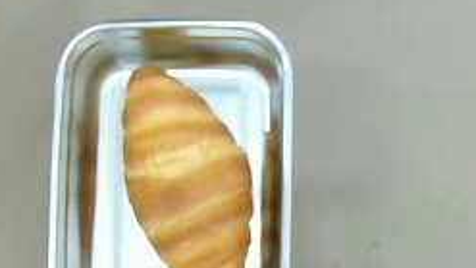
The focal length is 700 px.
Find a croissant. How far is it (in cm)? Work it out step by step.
Pixel: (185, 168)
Endpoints: (128, 189), (251, 189)
Size in the image = 251 - 128 = 123 px
Actual size ≈ 6.7 cm
Distance = focal length * actual size / size in the image = 700 * 6.7 / 123 = 38.1 cm
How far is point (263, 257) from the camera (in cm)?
41.1
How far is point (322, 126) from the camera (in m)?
0.417
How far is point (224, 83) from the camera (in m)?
0.414
